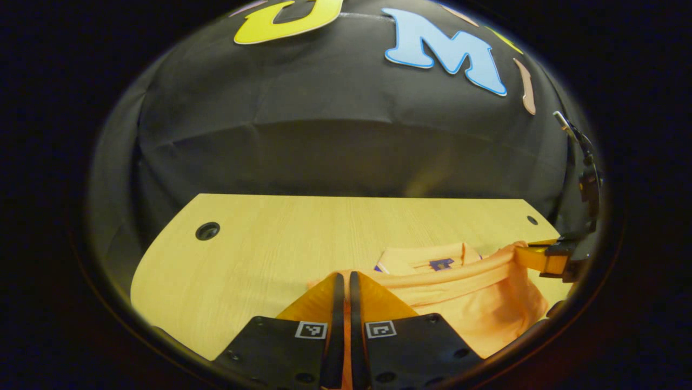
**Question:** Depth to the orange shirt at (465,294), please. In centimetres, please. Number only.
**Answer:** 16

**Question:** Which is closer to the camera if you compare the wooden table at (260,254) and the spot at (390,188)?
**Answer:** wooden table at (260,254)

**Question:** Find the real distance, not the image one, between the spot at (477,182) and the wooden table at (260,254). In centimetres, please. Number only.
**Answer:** 56

